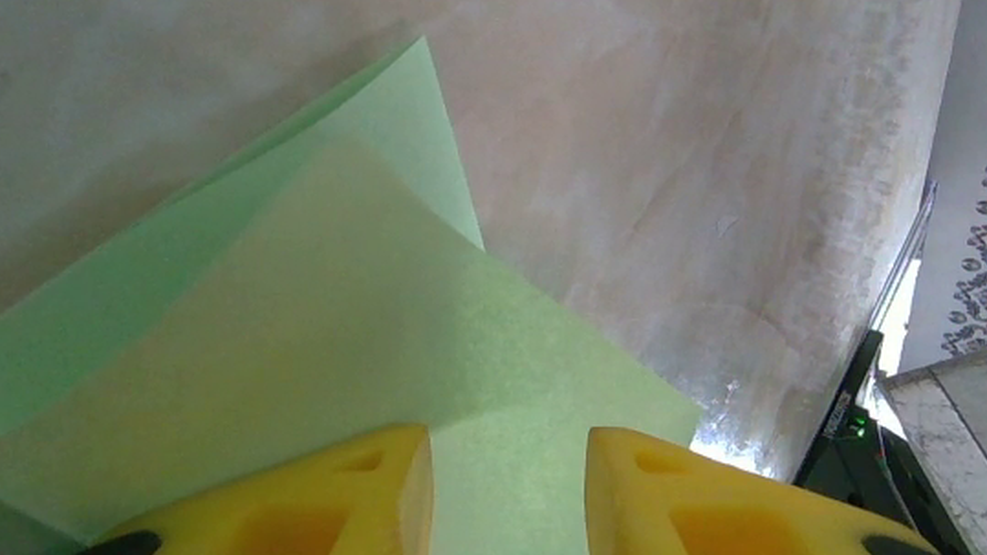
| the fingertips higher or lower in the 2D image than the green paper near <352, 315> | lower |
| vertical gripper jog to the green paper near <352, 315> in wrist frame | up by 2.4 centimeters |
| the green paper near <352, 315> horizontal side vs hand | left |
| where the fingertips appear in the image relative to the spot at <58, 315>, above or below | below |
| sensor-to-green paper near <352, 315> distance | 8.2 centimeters |
